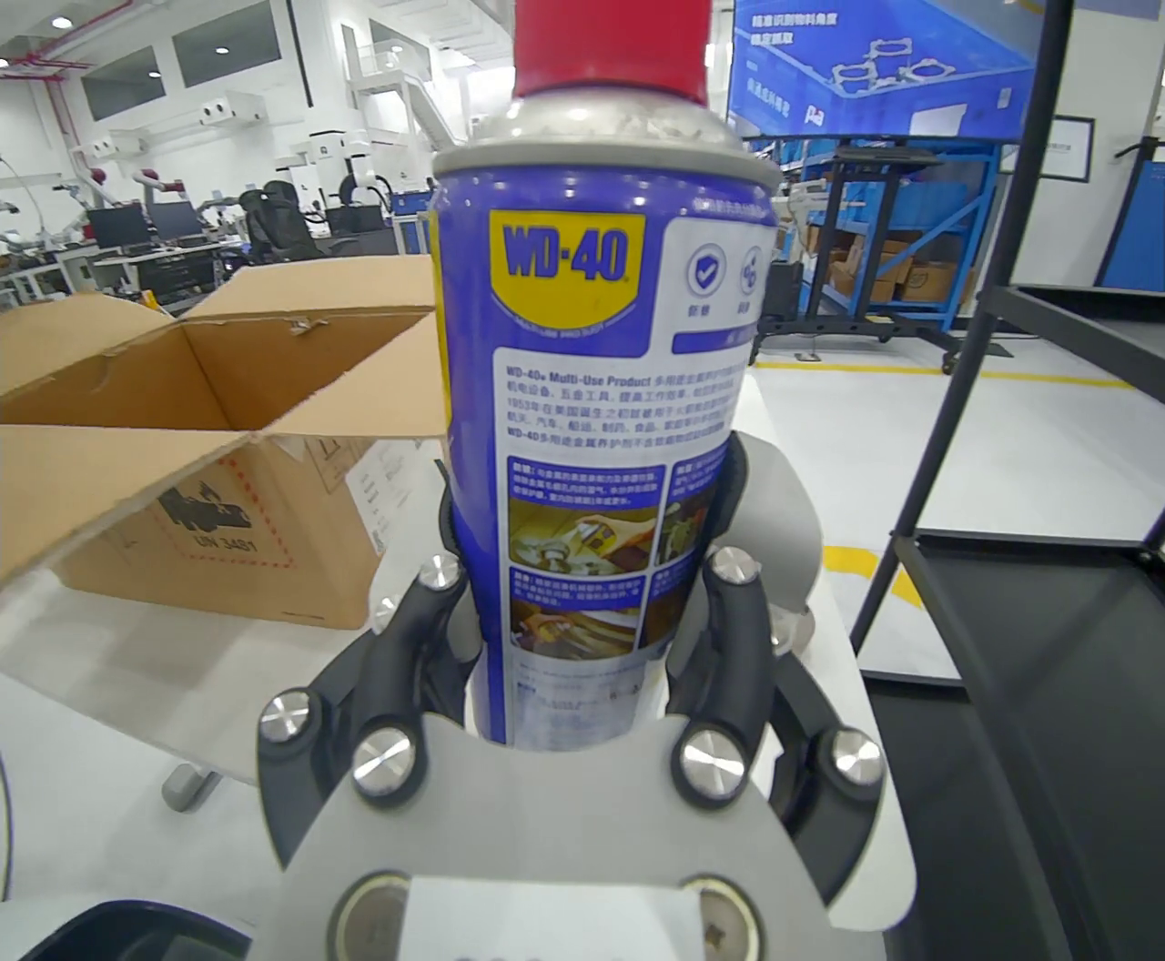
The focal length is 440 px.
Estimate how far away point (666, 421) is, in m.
0.072
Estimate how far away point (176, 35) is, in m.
4.248
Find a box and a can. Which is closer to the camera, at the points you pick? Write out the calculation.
Box: pixel (210, 438), depth ≈ 20.5 cm
Can: pixel (592, 383), depth ≈ 6.7 cm
Compare the depths: 6.7 < 20.5
Closer: can
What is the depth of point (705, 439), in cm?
7.9
